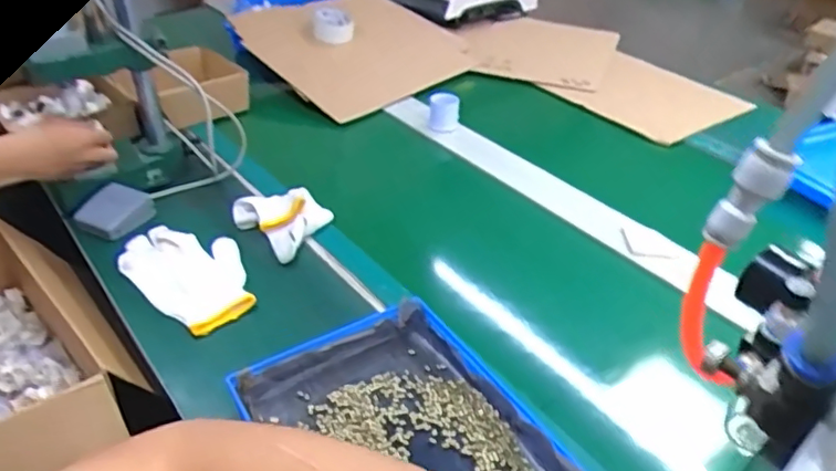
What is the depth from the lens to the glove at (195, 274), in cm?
83.5
